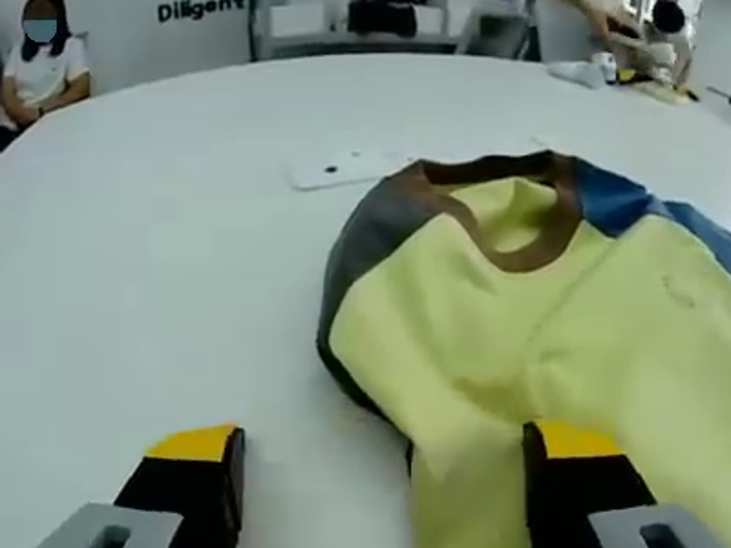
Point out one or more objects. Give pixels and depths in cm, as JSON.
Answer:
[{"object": "yellow garment", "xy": [602, 366], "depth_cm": 12.5}, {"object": "flat white sheet", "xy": [346, 163], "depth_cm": 29.9}, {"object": "white table", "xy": [70, 278], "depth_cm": 18.7}, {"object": "brown collar", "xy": [503, 232], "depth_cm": 21.1}]

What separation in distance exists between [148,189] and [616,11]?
4.985 feet

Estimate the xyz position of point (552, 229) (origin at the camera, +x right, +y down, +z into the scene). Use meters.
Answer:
(0.114, -0.027, 0.216)

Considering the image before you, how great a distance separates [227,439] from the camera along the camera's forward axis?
0.333 ft

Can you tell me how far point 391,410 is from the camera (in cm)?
10.8

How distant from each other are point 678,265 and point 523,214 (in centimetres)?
10.1

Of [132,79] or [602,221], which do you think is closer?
[602,221]

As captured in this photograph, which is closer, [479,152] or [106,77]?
[479,152]

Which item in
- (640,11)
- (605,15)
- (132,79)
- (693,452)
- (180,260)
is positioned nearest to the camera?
(693,452)

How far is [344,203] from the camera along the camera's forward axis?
0.250 meters

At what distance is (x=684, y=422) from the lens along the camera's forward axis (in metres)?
0.099

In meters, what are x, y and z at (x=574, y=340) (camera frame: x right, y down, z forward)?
(0.084, 0.028, 0.139)

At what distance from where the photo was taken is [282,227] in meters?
0.228

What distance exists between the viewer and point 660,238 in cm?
18.0

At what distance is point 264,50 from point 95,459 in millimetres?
1841

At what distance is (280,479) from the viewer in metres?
0.116

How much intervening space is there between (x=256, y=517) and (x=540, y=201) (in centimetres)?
22.1

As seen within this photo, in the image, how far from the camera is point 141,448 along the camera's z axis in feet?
0.387
